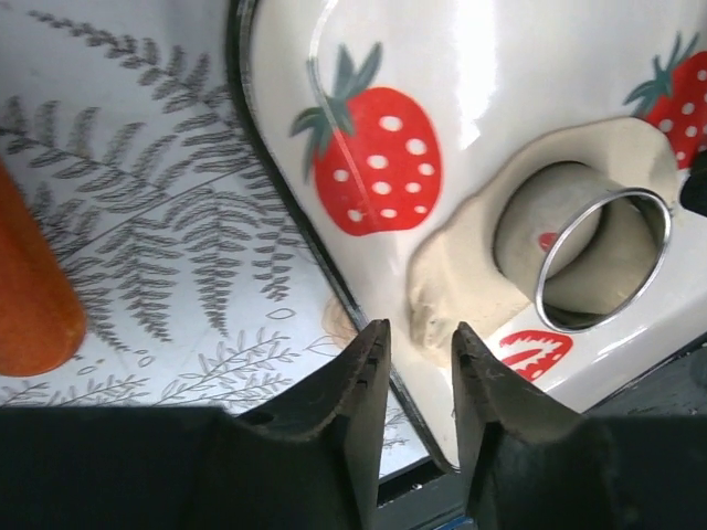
Question: gap between jaw tips and the strawberry tray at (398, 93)? Round it. Tell me briefly.
Answer: approx 3 in

Question: gap between jaw tips and the wooden roller? Round it. Tell me briefly.
Answer: approx 4 in

